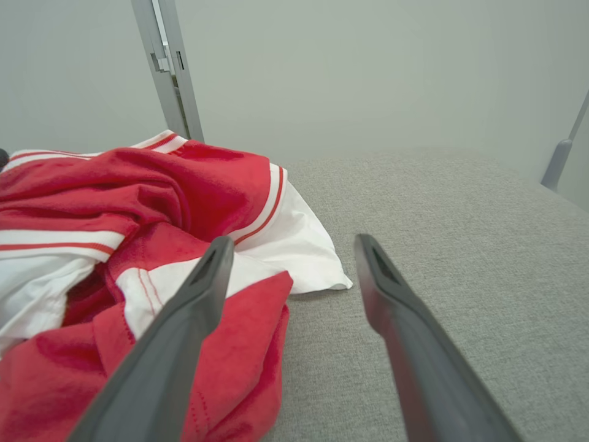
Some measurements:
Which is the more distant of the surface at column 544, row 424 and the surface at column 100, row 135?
surface at column 100, row 135
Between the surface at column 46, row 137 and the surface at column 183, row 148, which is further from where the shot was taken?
surface at column 46, row 137
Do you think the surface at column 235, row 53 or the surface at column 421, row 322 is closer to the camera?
surface at column 421, row 322
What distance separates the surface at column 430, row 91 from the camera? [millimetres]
718
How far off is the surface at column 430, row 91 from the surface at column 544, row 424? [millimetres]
714
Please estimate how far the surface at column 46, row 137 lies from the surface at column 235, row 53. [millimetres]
494
